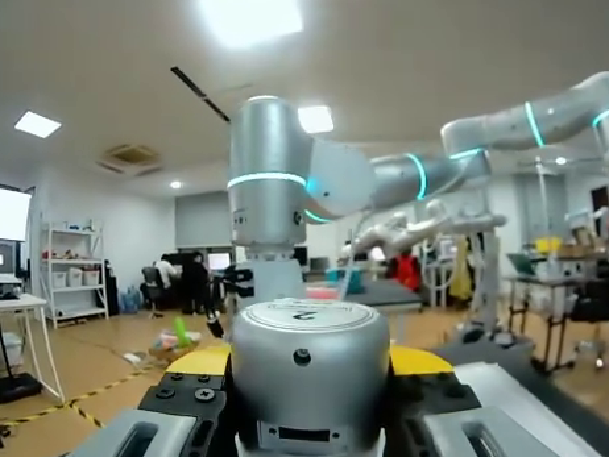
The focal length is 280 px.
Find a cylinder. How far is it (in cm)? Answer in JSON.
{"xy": [269, 142], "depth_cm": 31.7}
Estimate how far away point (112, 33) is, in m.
1.281
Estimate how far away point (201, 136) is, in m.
3.299
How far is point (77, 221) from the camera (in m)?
3.405
